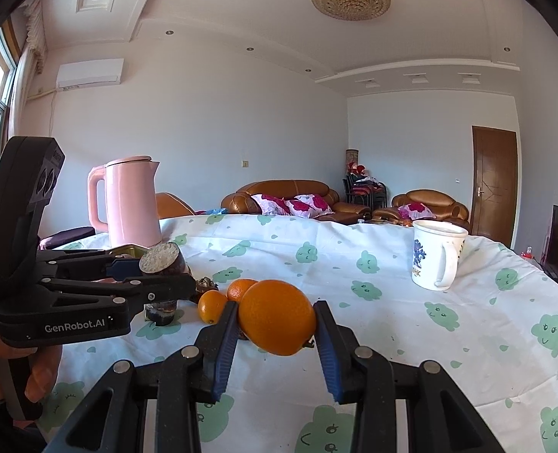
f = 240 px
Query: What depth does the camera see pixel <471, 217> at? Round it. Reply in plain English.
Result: Pixel <471, 217> sits about 296 cm away.
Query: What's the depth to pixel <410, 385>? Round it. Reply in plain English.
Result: Depth: 6 cm.
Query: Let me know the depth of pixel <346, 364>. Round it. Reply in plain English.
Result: The depth is 7 cm.
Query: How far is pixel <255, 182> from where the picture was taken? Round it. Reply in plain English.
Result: 322 cm from the camera.
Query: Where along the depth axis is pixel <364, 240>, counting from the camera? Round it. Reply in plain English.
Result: I'd estimate 45 cm.
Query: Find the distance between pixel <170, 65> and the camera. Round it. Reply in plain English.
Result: Estimated at 217 cm.
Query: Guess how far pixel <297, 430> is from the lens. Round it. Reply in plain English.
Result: Somewhere near 11 cm.
